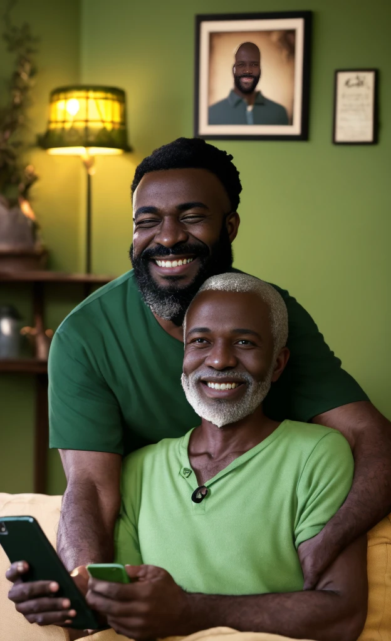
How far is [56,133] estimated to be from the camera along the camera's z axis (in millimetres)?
3475

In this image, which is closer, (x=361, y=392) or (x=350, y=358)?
(x=361, y=392)

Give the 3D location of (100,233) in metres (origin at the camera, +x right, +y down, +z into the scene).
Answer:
(-0.46, -0.42, 3.90)

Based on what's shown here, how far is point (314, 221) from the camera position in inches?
146

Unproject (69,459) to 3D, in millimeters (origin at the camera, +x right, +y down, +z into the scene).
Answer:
(-273, 300, 1751)

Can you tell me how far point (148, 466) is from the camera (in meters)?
1.69

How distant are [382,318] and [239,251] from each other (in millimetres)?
726

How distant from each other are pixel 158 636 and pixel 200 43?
296 cm

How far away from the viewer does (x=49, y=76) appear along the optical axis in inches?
150

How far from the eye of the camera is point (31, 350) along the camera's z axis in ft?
11.9

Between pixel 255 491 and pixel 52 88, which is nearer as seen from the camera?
pixel 255 491

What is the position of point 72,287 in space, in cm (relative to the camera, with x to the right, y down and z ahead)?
(-58, -16, 385)

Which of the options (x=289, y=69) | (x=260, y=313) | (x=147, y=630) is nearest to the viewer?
(x=147, y=630)

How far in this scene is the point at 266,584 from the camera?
1.48 metres

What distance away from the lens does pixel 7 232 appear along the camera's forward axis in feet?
11.8

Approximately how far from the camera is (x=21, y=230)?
11.9 ft

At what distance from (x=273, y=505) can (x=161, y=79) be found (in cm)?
275

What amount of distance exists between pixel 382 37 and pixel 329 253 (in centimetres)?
99

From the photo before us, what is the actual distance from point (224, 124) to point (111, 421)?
2.27m

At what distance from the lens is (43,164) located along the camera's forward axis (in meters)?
3.80

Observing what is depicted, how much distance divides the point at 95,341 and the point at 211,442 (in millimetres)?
372

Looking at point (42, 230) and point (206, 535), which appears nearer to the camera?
point (206, 535)

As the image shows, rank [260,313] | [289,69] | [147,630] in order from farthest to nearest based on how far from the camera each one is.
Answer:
[289,69] → [260,313] → [147,630]
